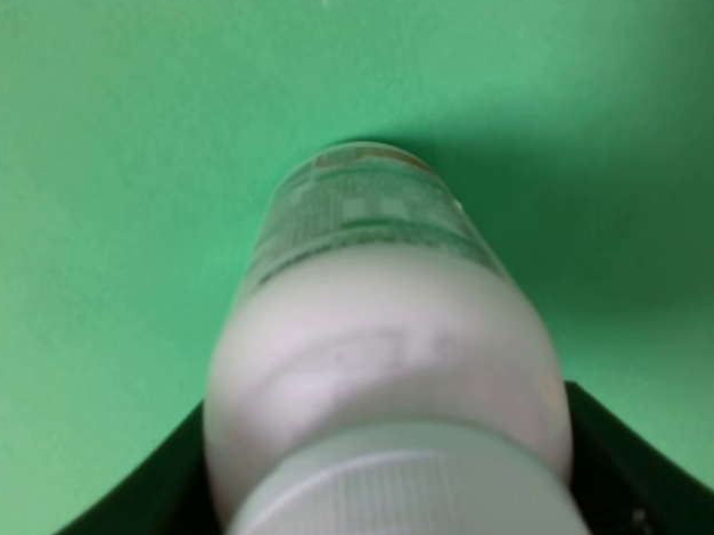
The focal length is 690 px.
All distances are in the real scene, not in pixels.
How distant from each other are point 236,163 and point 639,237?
126 mm

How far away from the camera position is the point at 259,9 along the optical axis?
0.629 ft

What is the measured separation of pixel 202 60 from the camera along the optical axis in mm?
194

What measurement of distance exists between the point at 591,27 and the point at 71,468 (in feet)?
0.706

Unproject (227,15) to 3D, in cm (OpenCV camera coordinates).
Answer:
(-3.6, -6.9, 19.1)

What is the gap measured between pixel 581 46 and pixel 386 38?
2.19 inches

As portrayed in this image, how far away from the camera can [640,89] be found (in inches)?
8.00

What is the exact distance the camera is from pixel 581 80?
0.202m

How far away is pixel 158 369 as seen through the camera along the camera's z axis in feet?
0.738

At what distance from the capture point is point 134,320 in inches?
8.61

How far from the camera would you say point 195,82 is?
19.6 centimetres

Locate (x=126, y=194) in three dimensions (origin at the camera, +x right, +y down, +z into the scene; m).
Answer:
(-0.068, -0.022, 0.205)

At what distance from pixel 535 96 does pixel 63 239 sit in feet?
0.480

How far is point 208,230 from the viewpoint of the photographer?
210 millimetres

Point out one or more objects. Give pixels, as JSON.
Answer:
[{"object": "bottle", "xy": [379, 336]}]
